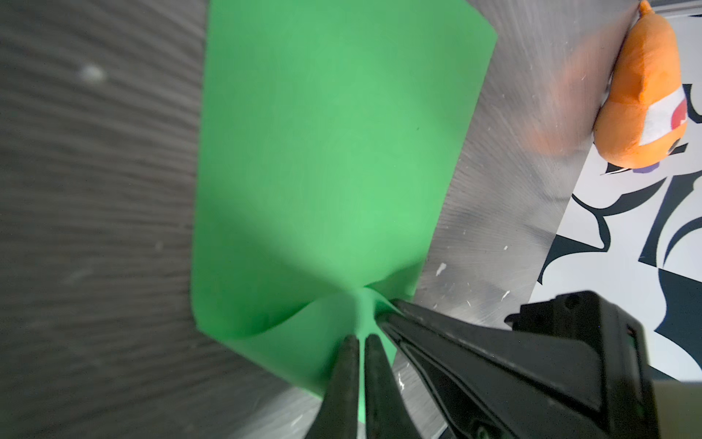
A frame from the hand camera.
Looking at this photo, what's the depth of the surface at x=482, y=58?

Roughly 10.7cm from the viewpoint.

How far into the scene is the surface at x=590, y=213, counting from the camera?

The camera is 51.7cm from the surface at x=590, y=213.

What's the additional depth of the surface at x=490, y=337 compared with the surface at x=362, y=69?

It's 2.2cm deeper.

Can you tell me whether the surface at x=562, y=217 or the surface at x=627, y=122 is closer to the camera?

The surface at x=627, y=122 is closest.

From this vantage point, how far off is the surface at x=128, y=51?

Somewhere near 3.8cm.

